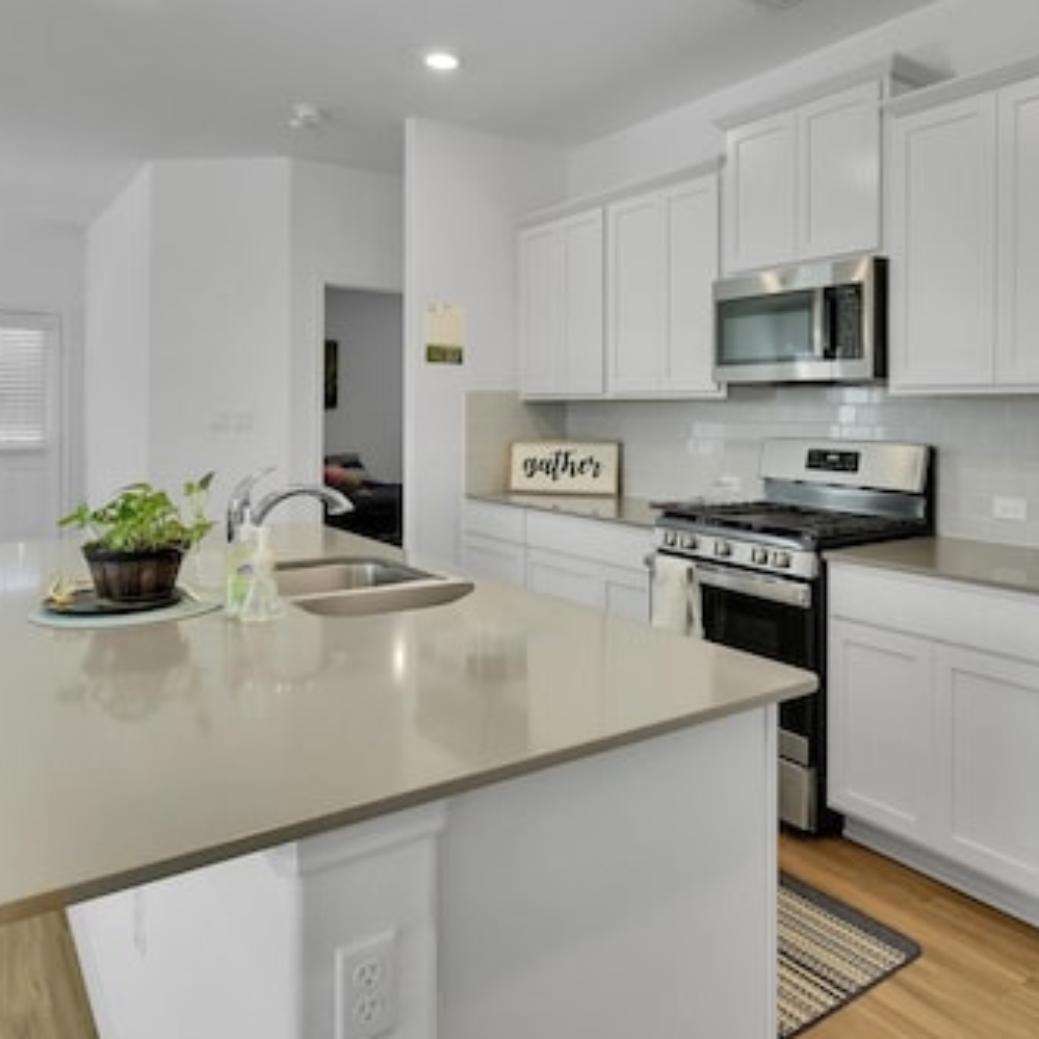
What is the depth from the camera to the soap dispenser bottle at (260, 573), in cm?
181.2
